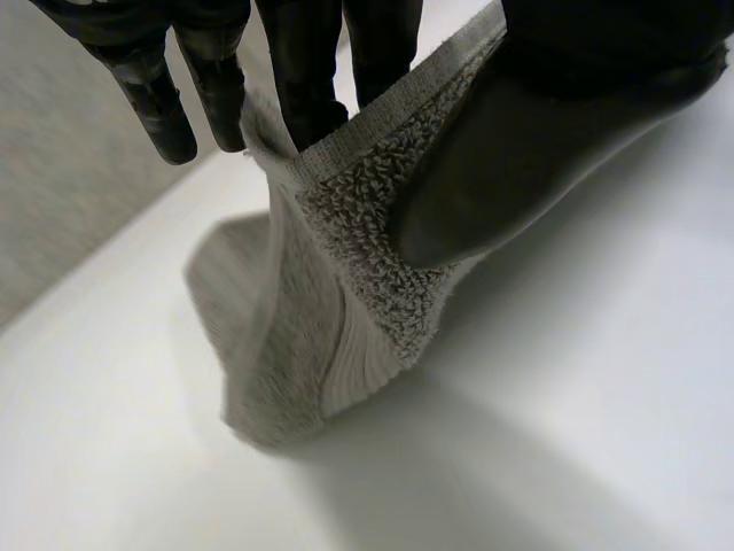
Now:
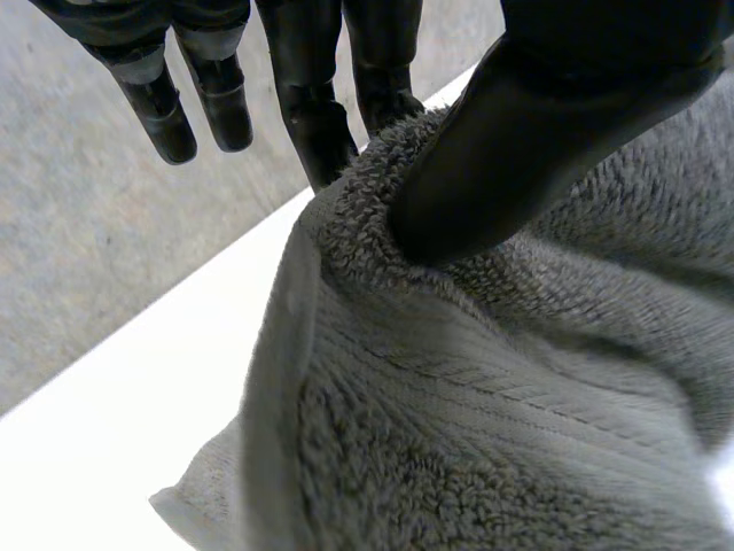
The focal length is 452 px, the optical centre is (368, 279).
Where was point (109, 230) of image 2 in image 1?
[110, 136]
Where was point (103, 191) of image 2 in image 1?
[100, 99]
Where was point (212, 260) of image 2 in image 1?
[205, 163]
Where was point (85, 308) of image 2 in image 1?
[97, 207]
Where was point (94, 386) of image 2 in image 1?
[114, 271]
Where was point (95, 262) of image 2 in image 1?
[101, 165]
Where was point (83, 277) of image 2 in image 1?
[91, 179]
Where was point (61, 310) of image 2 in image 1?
[76, 209]
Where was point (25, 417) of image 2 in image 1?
[60, 297]
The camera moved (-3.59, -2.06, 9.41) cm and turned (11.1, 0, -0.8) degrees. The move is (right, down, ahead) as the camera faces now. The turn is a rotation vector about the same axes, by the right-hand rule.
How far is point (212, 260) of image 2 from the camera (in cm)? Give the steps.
Same point in image 1: (205, 163)
Lens distortion: small
Without the rotation = (205, 163) rotated by (-11.1, 0, 0.8) degrees = (211, 251)
Parallax in y = 251 - 260 = -9 px, too small to triangulate
Estimated depth: about 65.4 cm
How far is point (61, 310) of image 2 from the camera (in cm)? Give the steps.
Same point in image 1: (76, 209)
Lens distortion: small
Without the rotation = (76, 209) rotated by (-11.1, 0, 0.8) degrees = (80, 293)
Parallax in x = 80 - 61 = 19 px
Pixels from centre = 80 - 368 = -288 px
Depth = (focal length * move right - pixels from centre * move ahead) / parallax = (452 * (-3.59) - (-288) * 9.41) / 19 = (-1622.68 - (-2710.08)) / 19 = 1087.4 / 19 = 57.2 cm
